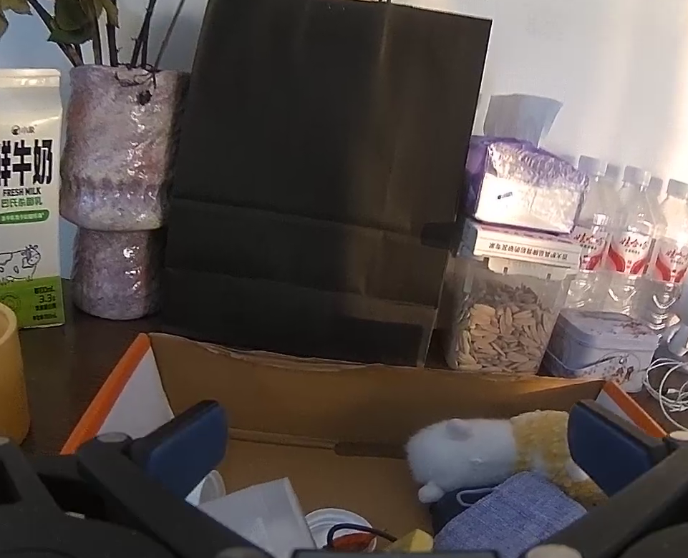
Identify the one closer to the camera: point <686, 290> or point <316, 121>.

point <316, 121>

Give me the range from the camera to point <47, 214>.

~42.2cm

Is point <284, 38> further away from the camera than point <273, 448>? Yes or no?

yes

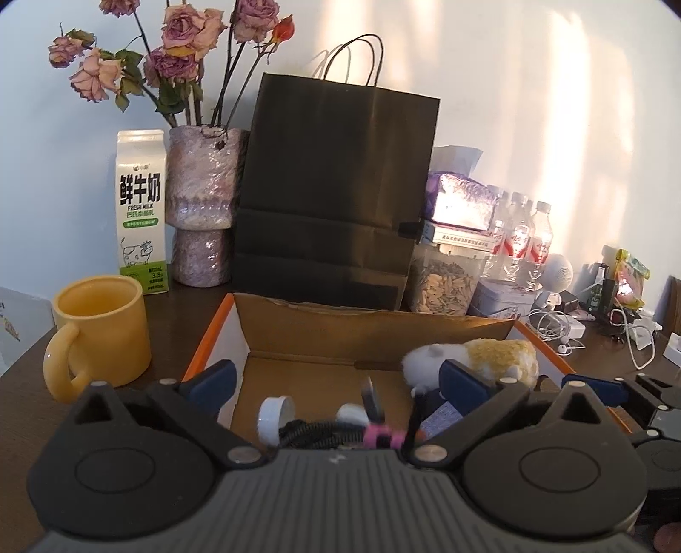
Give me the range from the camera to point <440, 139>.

~49.9cm

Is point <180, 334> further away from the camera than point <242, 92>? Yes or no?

no

